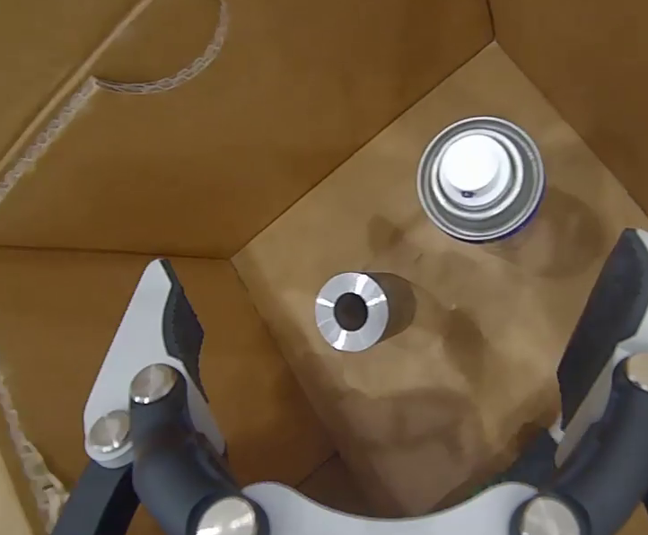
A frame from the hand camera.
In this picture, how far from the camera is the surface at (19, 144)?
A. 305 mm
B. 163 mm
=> B
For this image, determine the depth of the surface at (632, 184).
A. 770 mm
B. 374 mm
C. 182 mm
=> C
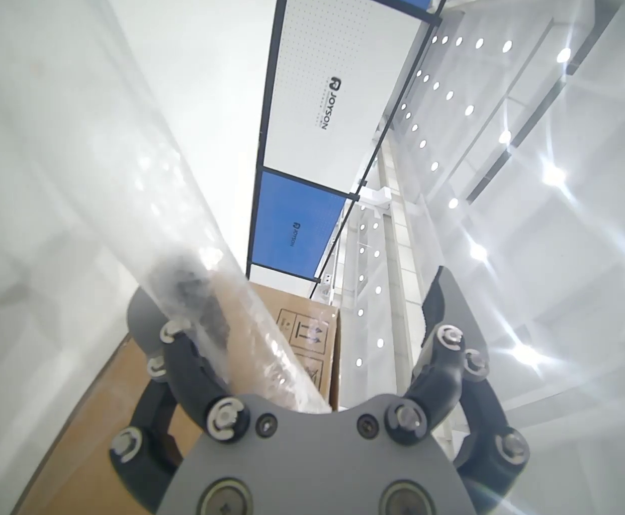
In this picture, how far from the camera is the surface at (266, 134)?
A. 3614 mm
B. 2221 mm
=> B
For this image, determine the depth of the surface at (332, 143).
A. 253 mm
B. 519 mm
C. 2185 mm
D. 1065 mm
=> C
